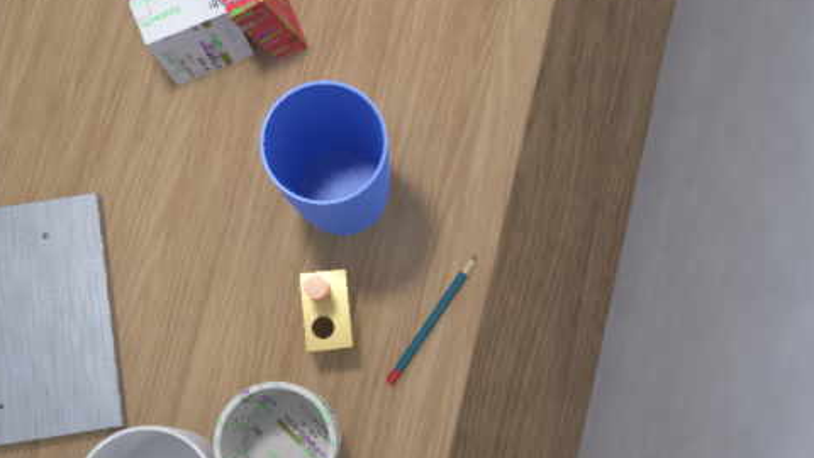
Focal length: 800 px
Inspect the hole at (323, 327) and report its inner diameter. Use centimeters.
around 1.9 cm

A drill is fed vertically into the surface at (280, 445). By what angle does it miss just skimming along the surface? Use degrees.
around 90°

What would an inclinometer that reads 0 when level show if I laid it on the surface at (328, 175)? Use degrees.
around 0°

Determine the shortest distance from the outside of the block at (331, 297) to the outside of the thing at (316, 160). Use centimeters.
around 3.3 cm

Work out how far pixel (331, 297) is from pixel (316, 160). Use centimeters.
around 13.3 cm

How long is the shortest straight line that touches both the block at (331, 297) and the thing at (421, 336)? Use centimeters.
around 3.6 cm

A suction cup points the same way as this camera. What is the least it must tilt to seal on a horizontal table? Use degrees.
around 12°

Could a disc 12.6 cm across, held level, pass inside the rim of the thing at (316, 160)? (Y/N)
N

